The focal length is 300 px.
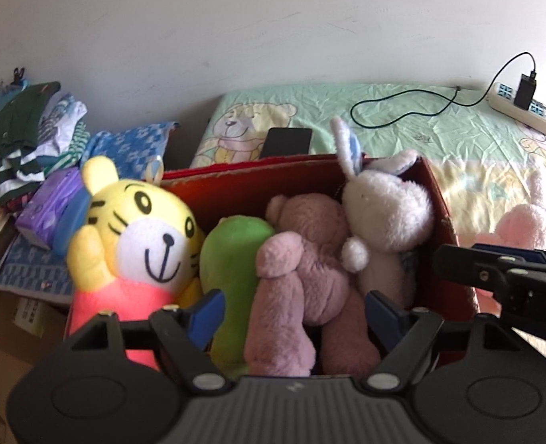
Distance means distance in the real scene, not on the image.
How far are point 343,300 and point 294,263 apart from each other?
44mm

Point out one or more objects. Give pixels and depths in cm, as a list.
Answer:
- red box (444, 213): 18.9 cm

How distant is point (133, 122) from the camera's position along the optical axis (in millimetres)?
685

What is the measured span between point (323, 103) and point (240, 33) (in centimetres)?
22.2

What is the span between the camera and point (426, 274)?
21.3cm

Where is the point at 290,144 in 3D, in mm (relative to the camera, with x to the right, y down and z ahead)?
(26, -118, 444)

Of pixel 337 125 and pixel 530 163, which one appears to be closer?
pixel 337 125

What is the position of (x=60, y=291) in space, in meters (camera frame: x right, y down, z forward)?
(-0.338, 0.107, 0.373)

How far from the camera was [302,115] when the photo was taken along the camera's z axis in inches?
20.07

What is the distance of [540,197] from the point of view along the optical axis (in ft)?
0.776

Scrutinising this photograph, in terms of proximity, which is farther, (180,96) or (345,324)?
(180,96)

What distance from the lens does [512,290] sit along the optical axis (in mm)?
77

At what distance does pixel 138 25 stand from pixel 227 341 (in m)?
0.626

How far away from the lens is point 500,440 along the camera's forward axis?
3.1cm

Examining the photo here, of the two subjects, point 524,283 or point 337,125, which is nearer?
point 524,283

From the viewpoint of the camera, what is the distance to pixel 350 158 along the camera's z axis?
219 mm

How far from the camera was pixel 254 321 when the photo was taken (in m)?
0.176

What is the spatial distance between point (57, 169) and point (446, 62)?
0.850 m
